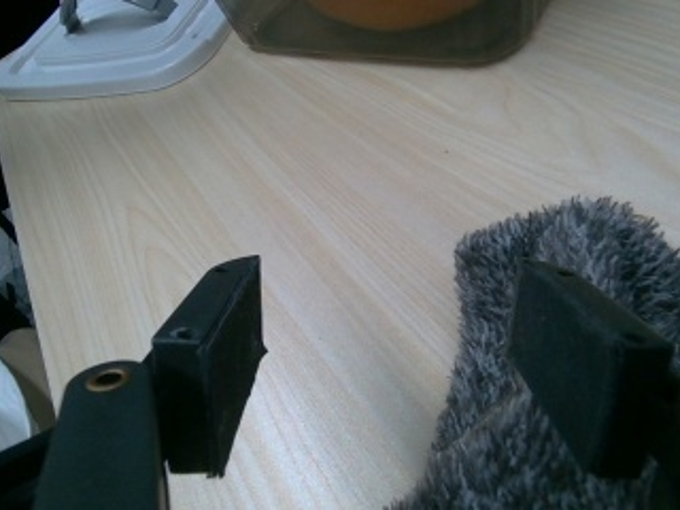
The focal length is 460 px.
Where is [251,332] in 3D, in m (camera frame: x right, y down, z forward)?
(-0.017, 0.015, 0.092)

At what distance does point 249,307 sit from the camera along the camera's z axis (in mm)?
91

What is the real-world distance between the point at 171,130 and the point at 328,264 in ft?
0.547

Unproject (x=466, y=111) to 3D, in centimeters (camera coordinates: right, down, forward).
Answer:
(6.0, -6.9, 22.0)

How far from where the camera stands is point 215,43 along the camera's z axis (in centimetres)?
33.7

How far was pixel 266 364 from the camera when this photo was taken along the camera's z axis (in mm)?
178

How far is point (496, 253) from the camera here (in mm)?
141

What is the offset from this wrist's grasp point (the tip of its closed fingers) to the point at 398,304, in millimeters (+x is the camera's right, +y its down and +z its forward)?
(13, 12, 62)

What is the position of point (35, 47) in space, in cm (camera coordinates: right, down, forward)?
(-28.2, -19.1, 42.4)

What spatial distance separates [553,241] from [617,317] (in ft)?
0.219

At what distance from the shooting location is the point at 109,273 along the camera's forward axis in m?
0.237

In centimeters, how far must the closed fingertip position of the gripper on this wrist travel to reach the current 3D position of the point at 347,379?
6.4

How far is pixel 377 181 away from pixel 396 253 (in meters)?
0.043

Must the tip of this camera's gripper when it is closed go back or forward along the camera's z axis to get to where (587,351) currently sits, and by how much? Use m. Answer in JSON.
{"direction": "back", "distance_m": 0.043}

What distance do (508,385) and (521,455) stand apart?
0.038 meters

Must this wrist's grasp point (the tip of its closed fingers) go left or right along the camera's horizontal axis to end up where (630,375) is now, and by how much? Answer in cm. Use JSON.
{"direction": "right", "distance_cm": 3.0}

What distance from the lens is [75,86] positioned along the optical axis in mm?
361

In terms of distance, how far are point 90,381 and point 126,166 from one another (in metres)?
0.254

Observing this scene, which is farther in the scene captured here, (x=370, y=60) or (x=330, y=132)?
(x=370, y=60)

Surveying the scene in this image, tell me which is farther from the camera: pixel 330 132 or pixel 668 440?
pixel 330 132

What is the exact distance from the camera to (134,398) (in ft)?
0.204

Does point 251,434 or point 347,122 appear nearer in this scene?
point 251,434

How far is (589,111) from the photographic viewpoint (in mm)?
197

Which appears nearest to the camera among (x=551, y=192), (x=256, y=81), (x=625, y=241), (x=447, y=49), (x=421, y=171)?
(x=625, y=241)

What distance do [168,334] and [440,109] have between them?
0.634 ft

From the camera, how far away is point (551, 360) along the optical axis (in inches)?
3.12

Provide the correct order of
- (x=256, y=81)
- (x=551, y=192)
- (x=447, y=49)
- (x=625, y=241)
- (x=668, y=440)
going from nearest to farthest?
(x=668, y=440) < (x=625, y=241) < (x=551, y=192) < (x=447, y=49) < (x=256, y=81)
